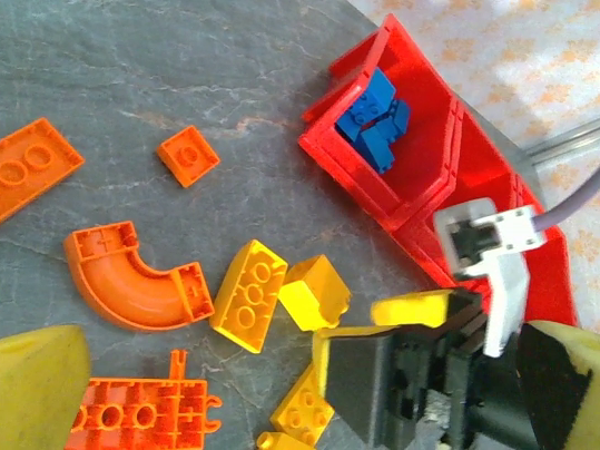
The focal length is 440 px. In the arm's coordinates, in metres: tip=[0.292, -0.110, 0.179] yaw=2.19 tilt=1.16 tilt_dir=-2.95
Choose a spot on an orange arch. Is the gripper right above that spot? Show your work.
Orange arch: at (135, 277)
Spot straight below the gripper: (52, 395)
Error right in the picture ~ 0.023 m
Error up in the picture ~ 0.058 m
Picture right, in the arm's axes = (cos(yaw), sin(yaw)) = (cos(2.19), sin(2.19)) = (-0.580, 0.814)
Picture up, in the arm's axes = (-sin(yaw), cos(yaw)) = (-0.814, -0.580)
Move = error right * picture right + error up * picture up = 0.023 * (-0.580, 0.814) + 0.058 * (-0.814, -0.580) = (-0.061, -0.015) m
New position = tip + move = (0.292, -0.110) + (-0.061, -0.015) = (0.231, -0.125) m
Distance to move = sqrt((-0.061)**2 + (-0.015)**2) = 0.063 m
Lined up (within 0.02 m)? 0.063 >= 0.02, so no
